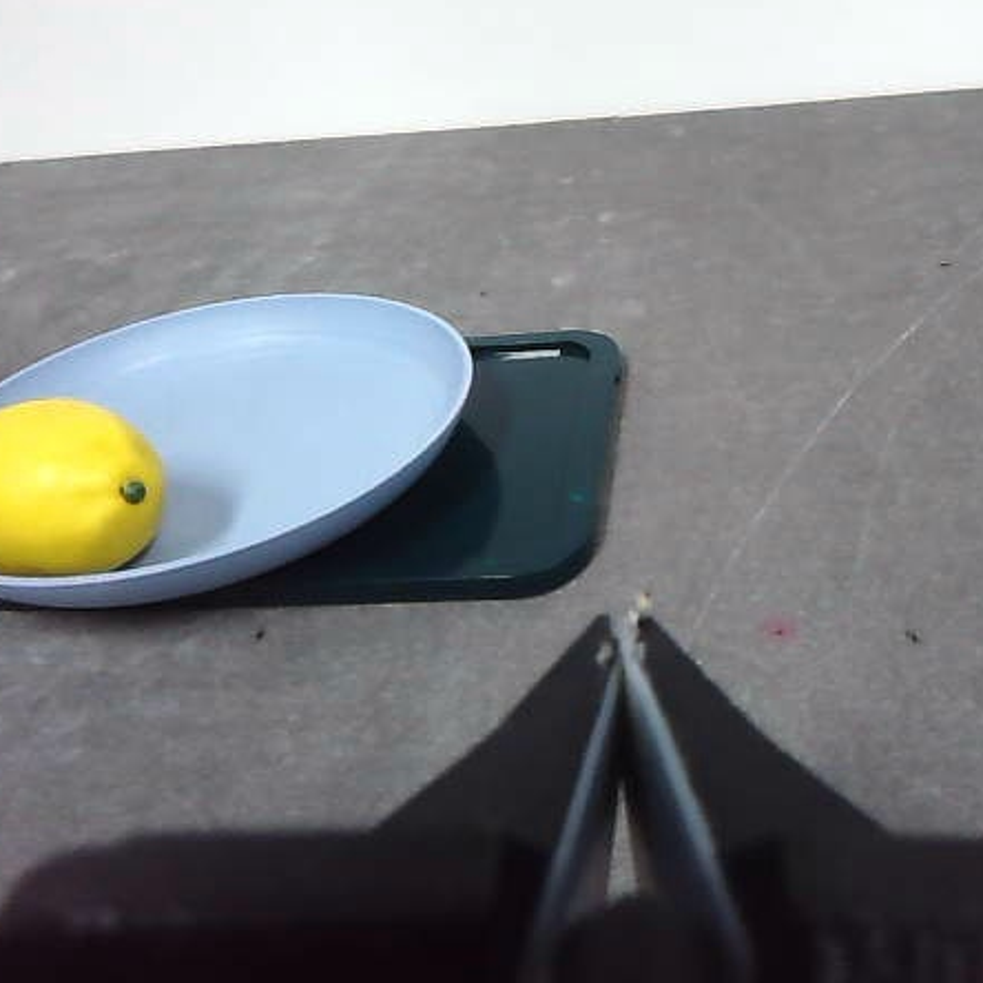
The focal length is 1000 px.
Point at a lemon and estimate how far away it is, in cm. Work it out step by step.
Pixel: (45, 488)
Endpoints: (46, 399), (46, 576)
Span in the image = 576 - 399 = 177 px
Physical span ≈ 5.6 cm
Distance from the camera = focal length * physical span / span in the image = 1000 * 5.6 / 177 = 31.6 cm
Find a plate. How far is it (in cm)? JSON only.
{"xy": [315, 406], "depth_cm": 40.4}
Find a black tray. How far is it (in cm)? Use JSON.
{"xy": [528, 472], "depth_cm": 36.2}
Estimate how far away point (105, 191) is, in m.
0.69
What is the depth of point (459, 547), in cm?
32.6
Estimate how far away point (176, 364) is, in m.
0.43
